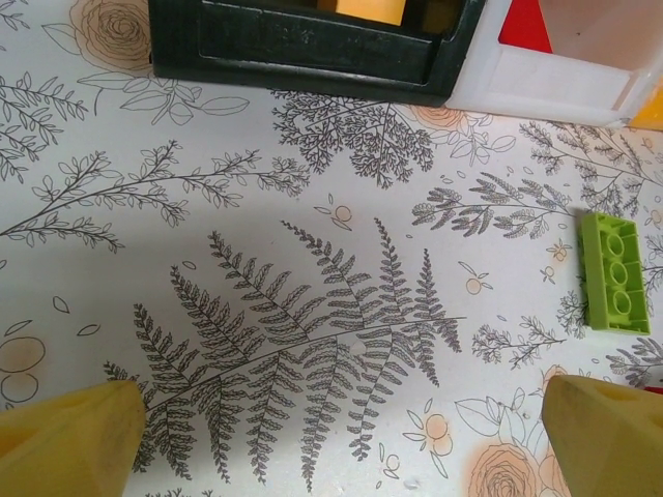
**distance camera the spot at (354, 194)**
Around 18.3cm.

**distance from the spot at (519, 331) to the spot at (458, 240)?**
Around 5.5cm.

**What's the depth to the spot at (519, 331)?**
Around 19.9cm.

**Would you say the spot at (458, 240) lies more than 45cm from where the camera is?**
No.

